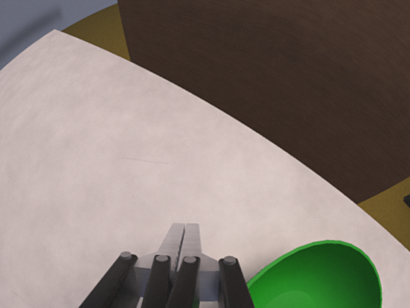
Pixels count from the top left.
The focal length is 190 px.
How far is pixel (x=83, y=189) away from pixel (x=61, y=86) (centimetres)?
25.0 centimetres
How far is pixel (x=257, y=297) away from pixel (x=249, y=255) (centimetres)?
4.7 centimetres
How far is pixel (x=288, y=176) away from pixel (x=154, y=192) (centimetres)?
16.6 centimetres
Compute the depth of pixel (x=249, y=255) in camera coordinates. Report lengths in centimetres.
17.9 centimetres
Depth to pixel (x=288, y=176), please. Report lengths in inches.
8.9 inches
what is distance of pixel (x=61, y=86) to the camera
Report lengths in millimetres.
296 millimetres
